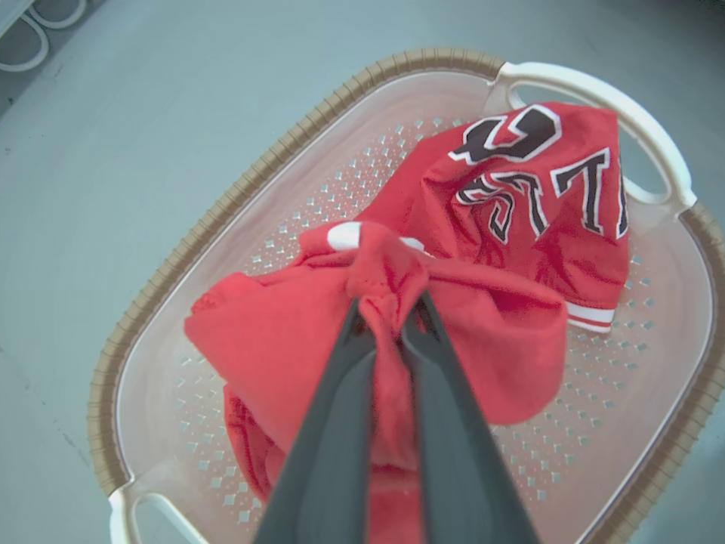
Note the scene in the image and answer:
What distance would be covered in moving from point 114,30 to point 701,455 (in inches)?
27.82

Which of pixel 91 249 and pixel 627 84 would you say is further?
pixel 91 249

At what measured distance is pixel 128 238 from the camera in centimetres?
38.0

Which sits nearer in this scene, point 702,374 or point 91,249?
point 702,374

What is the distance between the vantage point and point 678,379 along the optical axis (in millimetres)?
156

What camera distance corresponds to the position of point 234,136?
37.5 cm

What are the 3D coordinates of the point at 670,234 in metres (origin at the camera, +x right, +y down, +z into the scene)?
(0.152, -0.018, 0.167)

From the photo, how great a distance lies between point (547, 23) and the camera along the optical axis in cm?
33.5

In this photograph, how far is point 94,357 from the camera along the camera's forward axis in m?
0.368

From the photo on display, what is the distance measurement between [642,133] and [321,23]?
34.6cm

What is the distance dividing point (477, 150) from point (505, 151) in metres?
0.014

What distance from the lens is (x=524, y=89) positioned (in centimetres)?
18.6

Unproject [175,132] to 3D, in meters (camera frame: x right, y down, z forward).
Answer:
(-0.188, -0.141, 0.388)

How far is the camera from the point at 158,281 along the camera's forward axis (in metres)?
0.195

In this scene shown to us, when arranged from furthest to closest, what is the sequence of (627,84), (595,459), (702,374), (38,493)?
(38,493)
(627,84)
(595,459)
(702,374)

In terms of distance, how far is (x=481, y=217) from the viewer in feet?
0.709

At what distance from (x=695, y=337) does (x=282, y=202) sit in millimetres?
226

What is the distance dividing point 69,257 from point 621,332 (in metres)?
0.485

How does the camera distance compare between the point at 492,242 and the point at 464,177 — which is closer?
the point at 464,177

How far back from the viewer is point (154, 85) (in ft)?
1.316

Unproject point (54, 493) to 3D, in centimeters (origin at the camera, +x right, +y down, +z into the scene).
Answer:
(-28.1, 20.2, 35.7)

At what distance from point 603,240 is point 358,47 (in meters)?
0.305

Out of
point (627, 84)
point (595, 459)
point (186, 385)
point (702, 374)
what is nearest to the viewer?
point (702, 374)
